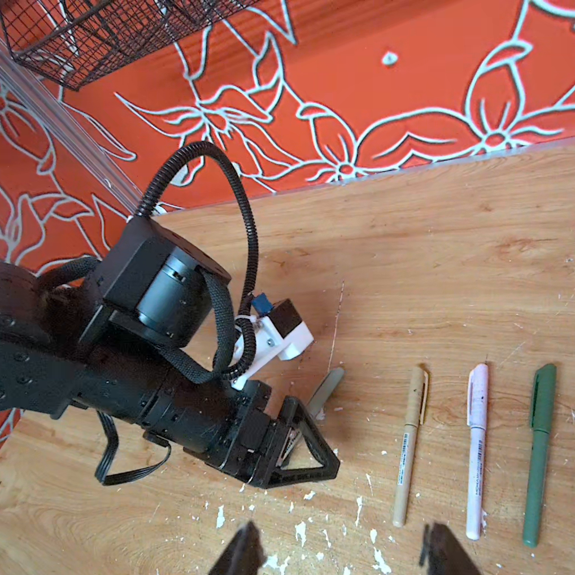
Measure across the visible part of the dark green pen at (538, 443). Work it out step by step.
Physical span ≈ 13.6 cm
Opposite edges: (527, 545), (547, 364)
Span in the image = √((547 - 527)² + (545 - 364)²) = 182 px
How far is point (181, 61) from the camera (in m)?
0.566
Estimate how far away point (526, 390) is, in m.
0.337
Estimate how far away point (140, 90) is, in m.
0.627
